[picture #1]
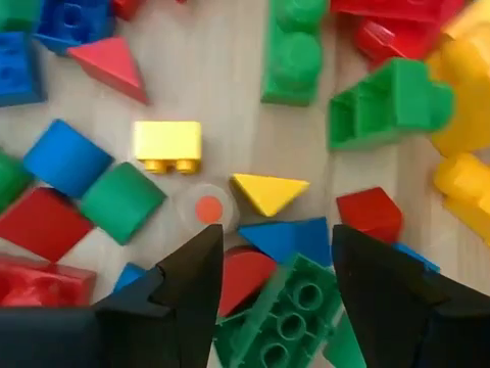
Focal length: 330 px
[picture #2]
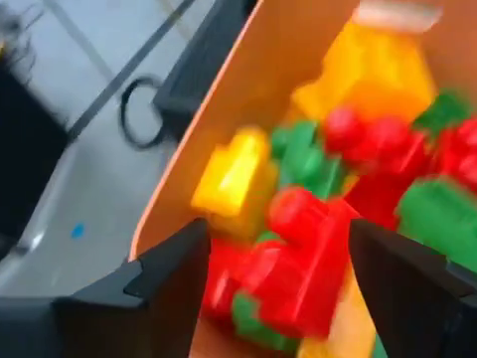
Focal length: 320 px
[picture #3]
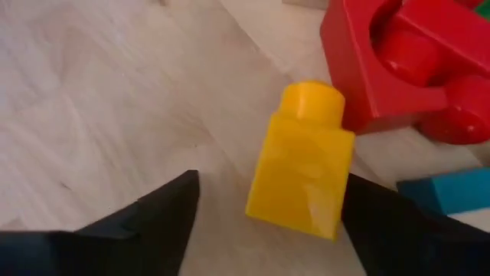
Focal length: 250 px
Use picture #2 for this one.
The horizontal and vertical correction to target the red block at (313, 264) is 2.0 cm to the right and 3.6 cm down.
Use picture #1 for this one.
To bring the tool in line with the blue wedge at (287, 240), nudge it right.
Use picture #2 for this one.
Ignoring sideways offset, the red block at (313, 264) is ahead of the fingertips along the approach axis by 3.9 cm.
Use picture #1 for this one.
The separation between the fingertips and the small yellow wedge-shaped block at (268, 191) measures 6.4 cm.
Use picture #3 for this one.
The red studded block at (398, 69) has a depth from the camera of 9.3 cm.
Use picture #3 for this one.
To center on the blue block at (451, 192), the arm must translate right.
